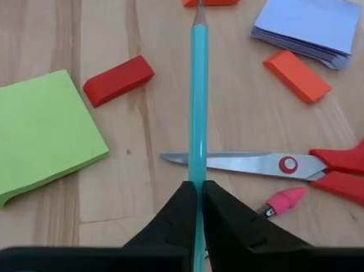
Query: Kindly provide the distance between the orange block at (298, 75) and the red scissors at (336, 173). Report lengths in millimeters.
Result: The 3D distance between the orange block at (298, 75) and the red scissors at (336, 173) comes to 77 mm.
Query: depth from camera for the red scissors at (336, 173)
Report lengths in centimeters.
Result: The camera is separated from the red scissors at (336, 173) by 16.4 cm.
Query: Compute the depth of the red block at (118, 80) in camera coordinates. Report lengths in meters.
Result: Relative to the camera, the red block at (118, 80) sits at a depth of 0.191 m.
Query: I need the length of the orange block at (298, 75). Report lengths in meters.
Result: At full length, the orange block at (298, 75) measures close to 0.048 m.
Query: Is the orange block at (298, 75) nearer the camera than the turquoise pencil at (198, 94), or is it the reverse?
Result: Between the orange block at (298, 75) and the turquoise pencil at (198, 94), the one more in the foreground is the turquoise pencil.
